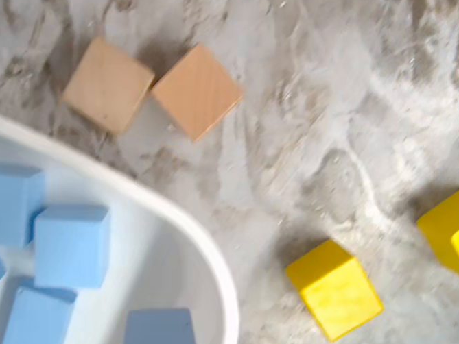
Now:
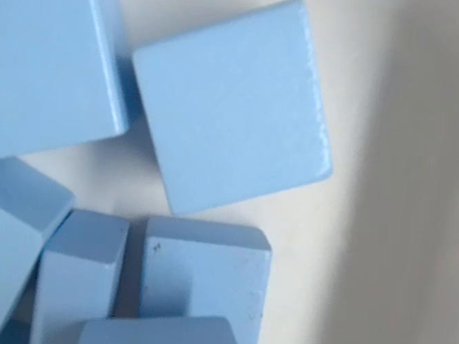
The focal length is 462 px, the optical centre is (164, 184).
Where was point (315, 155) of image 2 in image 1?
[83, 283]
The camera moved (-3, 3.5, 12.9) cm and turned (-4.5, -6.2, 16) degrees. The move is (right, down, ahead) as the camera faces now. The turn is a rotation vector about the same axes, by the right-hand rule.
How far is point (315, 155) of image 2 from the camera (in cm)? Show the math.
Same point in image 1: (83, 283)
Lens distortion: small, but non-square pixels can throw off triangulation
Depth by eye ≈ 8.2 cm
